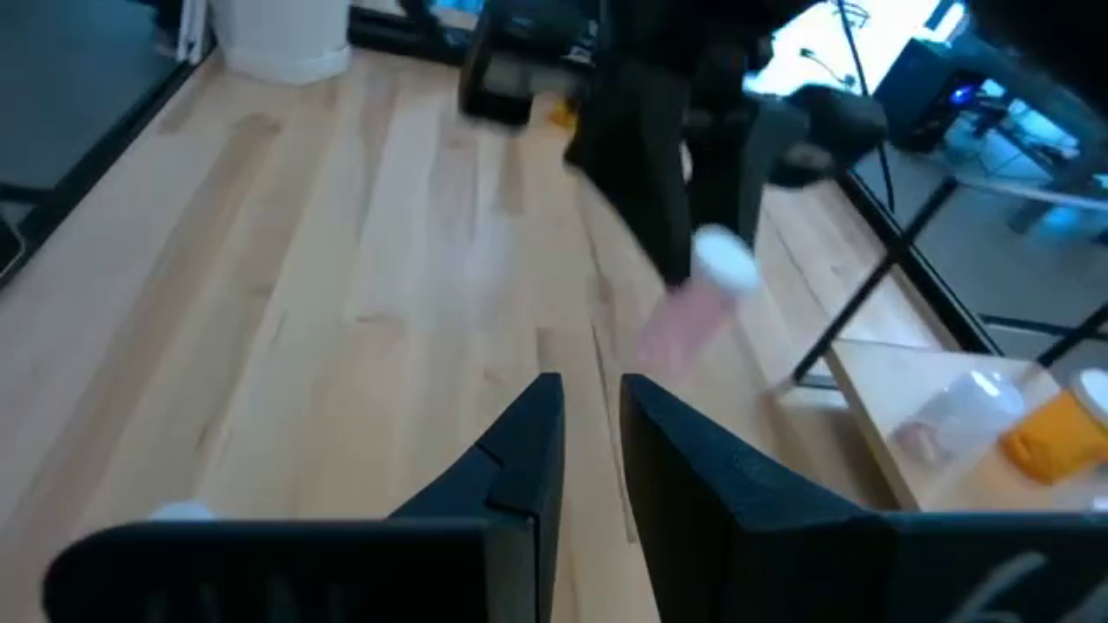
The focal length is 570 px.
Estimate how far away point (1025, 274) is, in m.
2.58
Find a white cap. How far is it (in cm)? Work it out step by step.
Pixel: (724, 265)
Endpoints: (692, 240), (761, 280)
Size in pixels = √((761 - 692)² + (280 - 240)²) = 80 px
Real size ≈ 2.8 cm
Distance from the camera = focal length · real size / size in pixels = 570 · 2.8 / 80 = 19.9 cm
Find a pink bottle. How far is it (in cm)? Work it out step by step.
Pixel: (695, 310)
Endpoints: (670, 291), (725, 321)
Size in pixels = √((725 - 670)² + (321 - 291)²) = 63 px
Real size ≈ 2.3 cm
Distance from the camera = focal length · real size / size in pixels = 570 · 2.3 / 63 = 20.8 cm
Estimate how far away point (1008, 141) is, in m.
3.28
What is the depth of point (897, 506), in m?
0.37
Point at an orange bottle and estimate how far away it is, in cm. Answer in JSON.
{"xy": [1056, 443], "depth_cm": 33.9}
